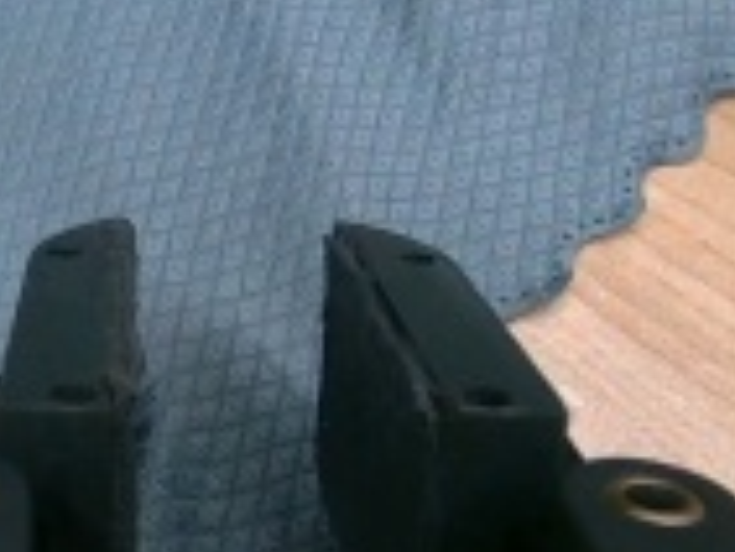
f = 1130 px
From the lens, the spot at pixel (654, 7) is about 0.151 meters away.
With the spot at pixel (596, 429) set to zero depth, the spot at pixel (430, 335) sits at -0.037 meters.
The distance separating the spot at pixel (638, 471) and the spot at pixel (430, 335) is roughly 0.016 meters.
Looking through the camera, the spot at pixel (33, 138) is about 0.126 meters away.
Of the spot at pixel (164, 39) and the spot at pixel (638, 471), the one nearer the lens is the spot at pixel (638, 471).
